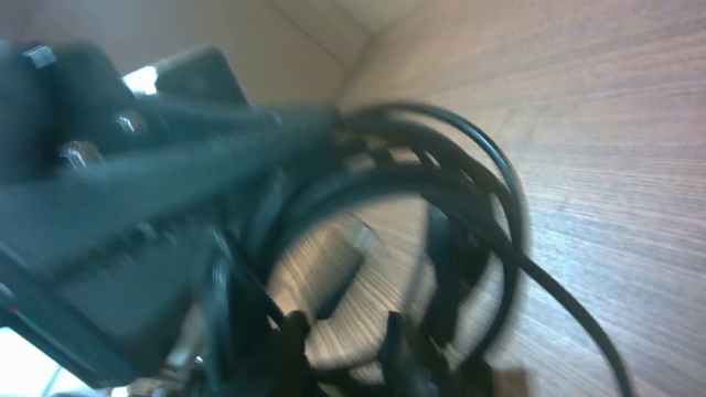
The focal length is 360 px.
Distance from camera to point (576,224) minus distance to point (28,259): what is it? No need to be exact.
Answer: Estimated 172 millimeters.
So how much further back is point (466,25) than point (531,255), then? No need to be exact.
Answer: Estimated 266 millimeters.
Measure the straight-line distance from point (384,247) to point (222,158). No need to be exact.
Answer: Roughly 358 millimeters in a straight line.
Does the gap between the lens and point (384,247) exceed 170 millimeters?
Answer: Yes.
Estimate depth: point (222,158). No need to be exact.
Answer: The camera is 82 millimeters from point (222,158).
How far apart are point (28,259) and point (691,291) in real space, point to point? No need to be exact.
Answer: Best guess: 274 millimeters.
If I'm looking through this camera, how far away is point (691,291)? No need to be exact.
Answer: 185 millimeters.
